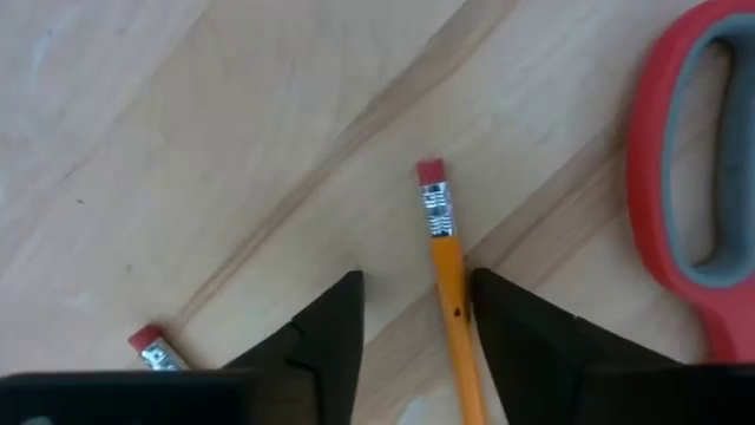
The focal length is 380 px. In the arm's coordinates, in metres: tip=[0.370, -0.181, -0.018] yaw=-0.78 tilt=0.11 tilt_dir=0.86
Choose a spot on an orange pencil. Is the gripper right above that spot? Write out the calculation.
Orange pencil: at (454, 312)
Spot straight below the gripper: (415, 283)
Offset right in the image ≈ 0.008 m
Offset up in the image ≈ 0.001 m
Image right, in the arm's axes = (cos(yaw), sin(yaw)) = (cos(-0.78), sin(-0.78)) = (0.711, -0.703)
Image up, in the arm's axes = (-sin(yaw), cos(yaw)) = (0.703, 0.711)
Move = offset right · image right + offset up · image up = 0.008 · (0.711, -0.703) + 0.001 · (0.703, 0.711) = (0.006, -0.005) m
Target = tip + move = (0.370, -0.181) + (0.006, -0.005) = (0.376, -0.186) m
Length of the move = √(0.006² + (-0.005)²) = 0.008 m
Lined up (within 0.02 m)? 0.008 < 0.02, so yes
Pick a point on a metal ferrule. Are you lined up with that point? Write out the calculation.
Metal ferrule: at (437, 215)
Spot straight below the gripper: (415, 283)
Offset right in the image ≈ 0.003 m
Offset up in the image ≈ 0.024 m
Image right, in the arm's axes = (cos(yaw), sin(yaw)) = (cos(-0.78), sin(-0.78)) = (0.711, -0.703)
Image up, in the arm's axes = (-sin(yaw), cos(yaw)) = (0.703, 0.711)
Move = offset right · image right + offset up · image up = 0.003 · (0.711, -0.703) + 0.024 · (0.703, 0.711) = (0.019, 0.015) m
Target = tip + move = (0.370, -0.181) + (0.019, 0.015) = (0.389, -0.166) m
Length of the move = √(0.019² + 0.015²) = 0.024 m
Lined up (within 0.02 m)? 0.024 ≥ 0.02, so no
